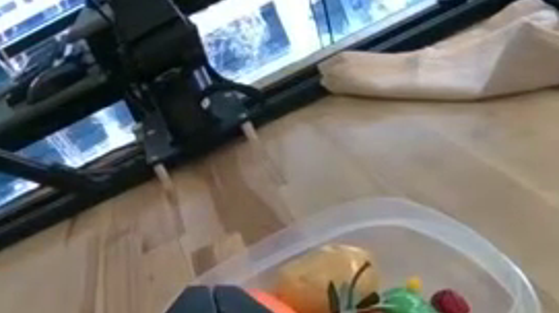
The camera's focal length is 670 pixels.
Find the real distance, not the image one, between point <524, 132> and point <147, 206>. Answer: Approx. 363 millimeters.
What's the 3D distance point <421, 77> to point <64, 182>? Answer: Approx. 407 millimeters.
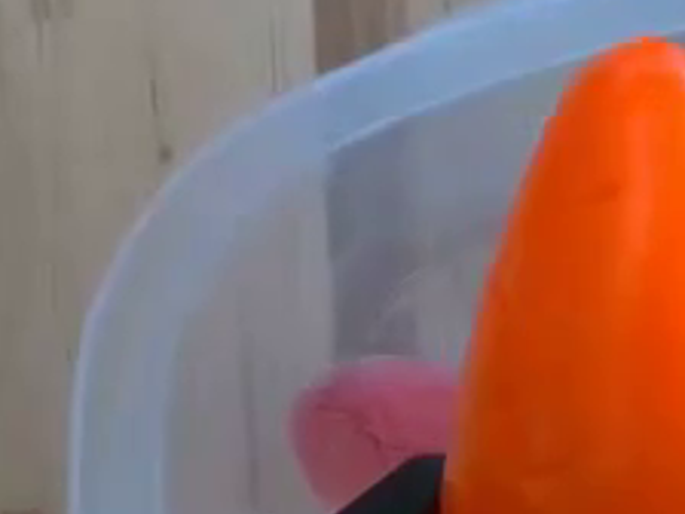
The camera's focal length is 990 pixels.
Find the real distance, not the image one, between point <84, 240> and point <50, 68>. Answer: Approx. 37 millimeters.
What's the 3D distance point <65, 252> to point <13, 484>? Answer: Approx. 48 millimeters.
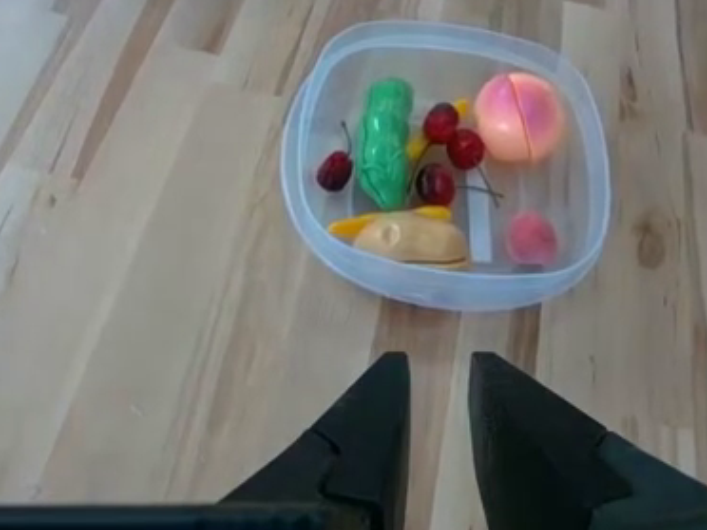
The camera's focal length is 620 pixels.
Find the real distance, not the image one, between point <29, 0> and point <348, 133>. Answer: Approx. 227 millimeters.
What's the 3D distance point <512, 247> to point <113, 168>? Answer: Approx. 227 millimeters.
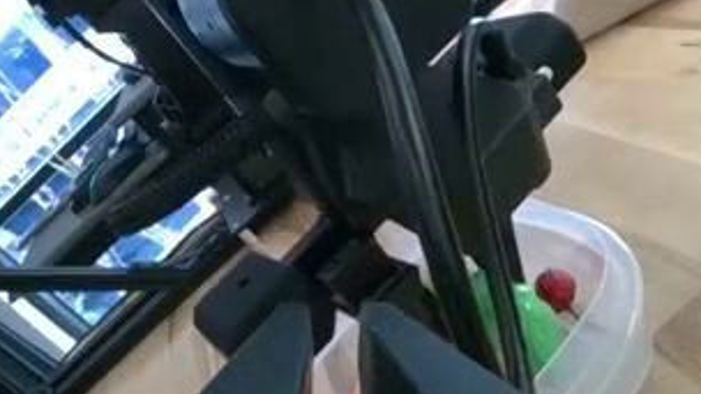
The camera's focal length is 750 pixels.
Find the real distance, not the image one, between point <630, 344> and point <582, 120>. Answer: Approx. 239 millimeters.
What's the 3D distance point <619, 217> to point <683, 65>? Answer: Approx. 129 millimeters.
